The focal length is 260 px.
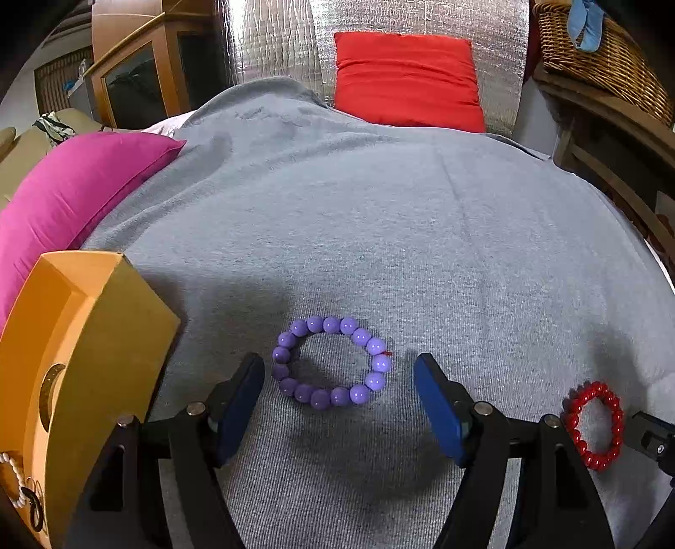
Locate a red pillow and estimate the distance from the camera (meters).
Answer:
(405, 80), 0.479 meters

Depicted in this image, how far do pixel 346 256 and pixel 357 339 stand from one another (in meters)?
0.065

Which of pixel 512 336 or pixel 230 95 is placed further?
pixel 230 95

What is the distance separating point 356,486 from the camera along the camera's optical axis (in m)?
0.088

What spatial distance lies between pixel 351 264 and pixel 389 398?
0.090 m

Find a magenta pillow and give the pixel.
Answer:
(63, 199)

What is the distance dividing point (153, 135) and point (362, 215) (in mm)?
330

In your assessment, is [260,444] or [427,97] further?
[427,97]

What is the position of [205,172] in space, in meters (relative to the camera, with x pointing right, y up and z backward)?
(-0.185, 0.164, -0.302)

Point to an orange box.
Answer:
[93,338]

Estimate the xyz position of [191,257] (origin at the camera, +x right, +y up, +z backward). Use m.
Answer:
(-0.121, 0.026, -0.189)

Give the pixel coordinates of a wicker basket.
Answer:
[603, 55]

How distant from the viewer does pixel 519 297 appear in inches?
5.56

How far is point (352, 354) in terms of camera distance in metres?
0.130

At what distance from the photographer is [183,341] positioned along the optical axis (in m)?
0.141

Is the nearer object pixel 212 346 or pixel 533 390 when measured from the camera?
pixel 533 390

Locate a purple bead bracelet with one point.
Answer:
(321, 398)

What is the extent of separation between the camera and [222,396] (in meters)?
0.078

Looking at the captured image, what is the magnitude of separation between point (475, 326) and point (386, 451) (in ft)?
0.275

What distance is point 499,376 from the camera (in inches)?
4.38

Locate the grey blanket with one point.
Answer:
[380,232]

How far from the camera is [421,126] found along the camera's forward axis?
49.3cm

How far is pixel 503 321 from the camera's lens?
13.1 centimetres
